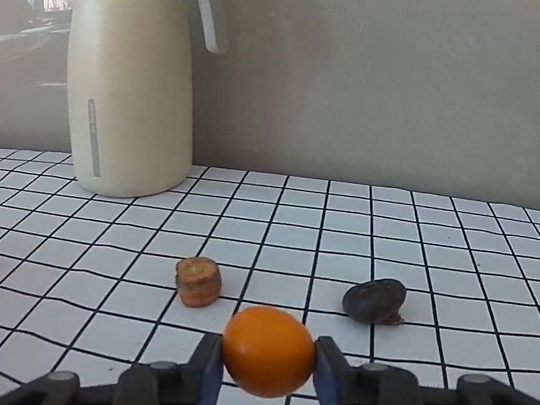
1. If the dark wrinkled fruit at pixel <376, 301> had been mistakenly moved to exactly where the jug is, which way would it need to go back in the image, right or left?
[1] left
[2] right
[2] right
2. Someone behind the camera is looking at the jug. Which way should they turn their head to see the dark wrinkled fruit at pixel <376, 301>, left or right?
[1] left
[2] right
[2] right
3. A scanner reads this picture one horizontal line at a time, beginning with the bottom line. Which of the jug or the dark wrinkled fruit at pixel <376, 301> does it reach first?
[1] the dark wrinkled fruit
[2] the jug
[1] the dark wrinkled fruit
